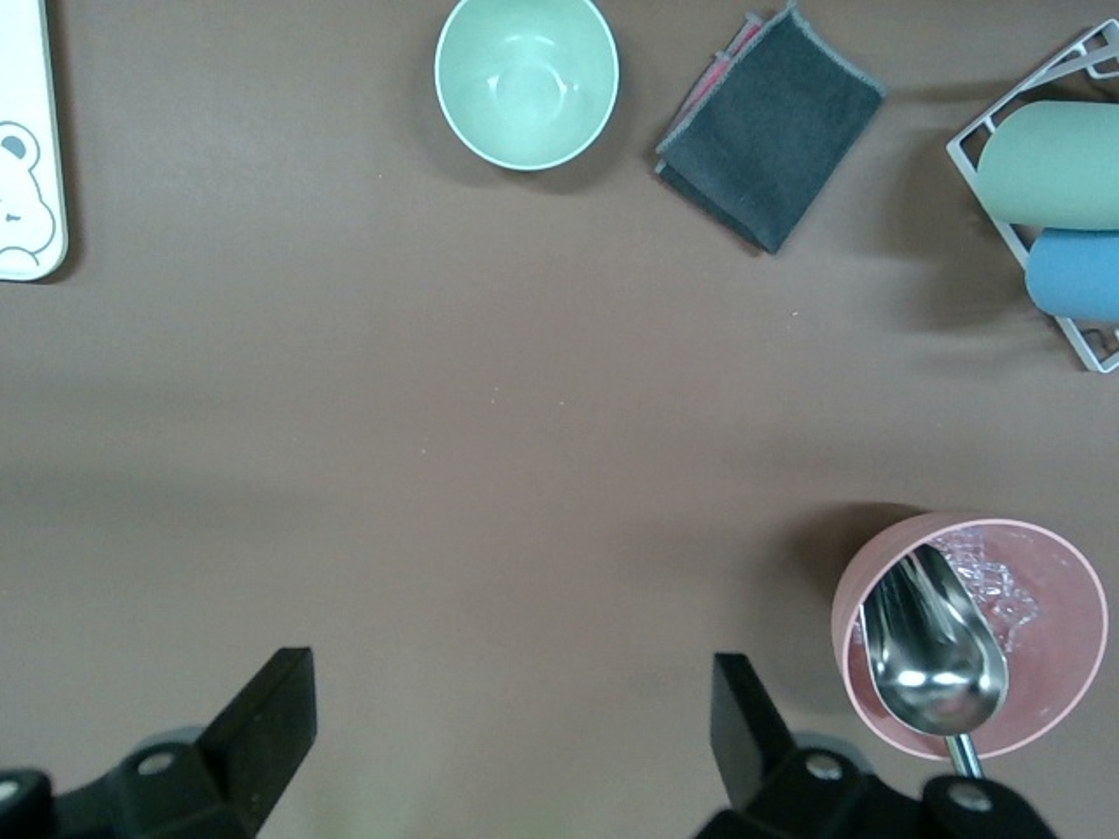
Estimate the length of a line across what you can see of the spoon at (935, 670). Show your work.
Real size ≈ 9.5 cm
Endpoints: (883, 703), (992, 636)
Apparent size = √((992 − 883)² + (703 − 636)²) = 128 px
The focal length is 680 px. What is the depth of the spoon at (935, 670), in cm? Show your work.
Depth = focal length × real size ÷ apparent size = 680 × 9.5 ÷ 128 = 50.5 cm
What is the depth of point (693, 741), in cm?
61.5
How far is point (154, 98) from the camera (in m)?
0.486
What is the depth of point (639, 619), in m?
0.587
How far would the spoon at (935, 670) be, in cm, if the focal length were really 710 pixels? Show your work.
Depth = focal length × real size ÷ apparent size = 710 × 9.5 ÷ 128 = 52.7 cm
